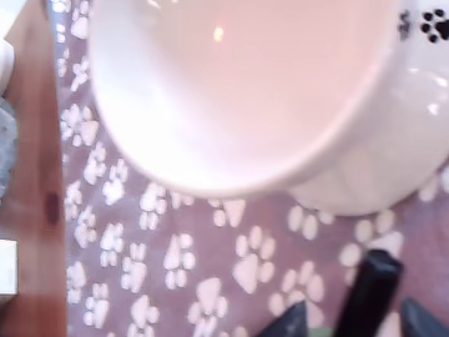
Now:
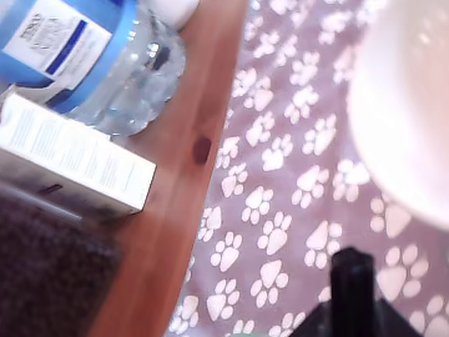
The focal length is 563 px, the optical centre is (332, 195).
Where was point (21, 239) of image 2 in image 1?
out of view
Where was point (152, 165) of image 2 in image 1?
[12, 243]
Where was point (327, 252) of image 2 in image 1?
[184, 267]
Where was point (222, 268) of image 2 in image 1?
[97, 326]
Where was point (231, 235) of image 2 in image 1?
[97, 286]
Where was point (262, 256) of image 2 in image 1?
[129, 297]
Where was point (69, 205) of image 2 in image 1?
out of view
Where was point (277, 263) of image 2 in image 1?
[144, 299]
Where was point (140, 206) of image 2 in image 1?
[13, 290]
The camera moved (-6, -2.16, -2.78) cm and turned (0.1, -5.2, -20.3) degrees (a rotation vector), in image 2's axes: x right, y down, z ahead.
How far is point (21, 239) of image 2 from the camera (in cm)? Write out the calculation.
In image 1: out of view, so can't triangulate
Estimated depth ≈ 48.2 cm
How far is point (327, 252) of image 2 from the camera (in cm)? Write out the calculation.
In image 1: (184, 267)
Lens distortion: small
Corrected for the turn = (184, 267) rotated by (-0.1, 5.2, 20.3) degrees = (221, 221)
Shift in x = 221 − 327 = -106 px
Pixels from centre = 221 − 332 = -111 px
Depth = (focal length × move right − pixels from centre × move ahead) ÷ shift = (563 × (-6) − (-111) × (-2.78)) ÷ (-106) = (-3378 − 308.58) ÷ (-106) = -3686.58 ÷ (-106) = 34.8 cm
